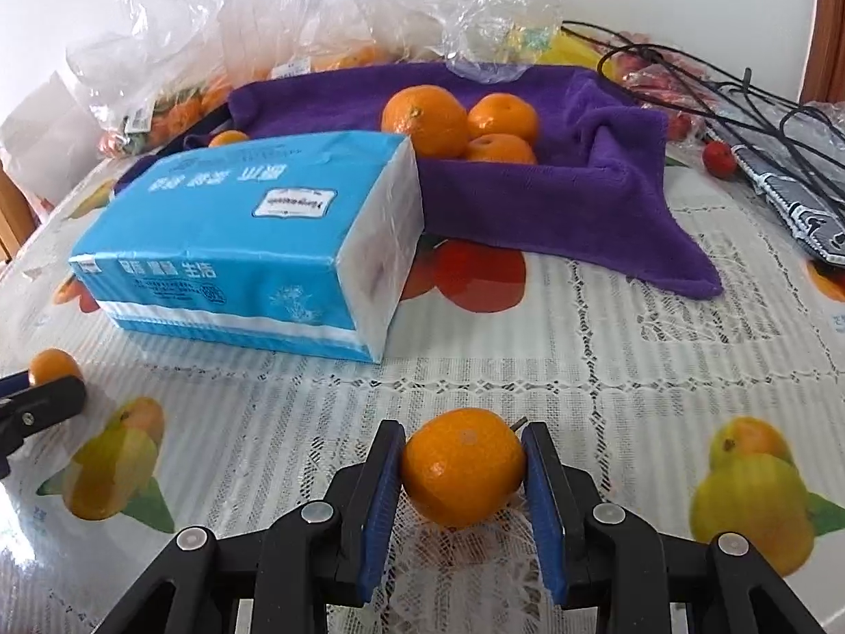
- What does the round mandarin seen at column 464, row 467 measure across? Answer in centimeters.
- roughly 3.1 cm
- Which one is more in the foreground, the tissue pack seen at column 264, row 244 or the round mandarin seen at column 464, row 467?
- the round mandarin
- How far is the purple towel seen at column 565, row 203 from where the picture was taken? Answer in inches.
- roughly 6.9 in
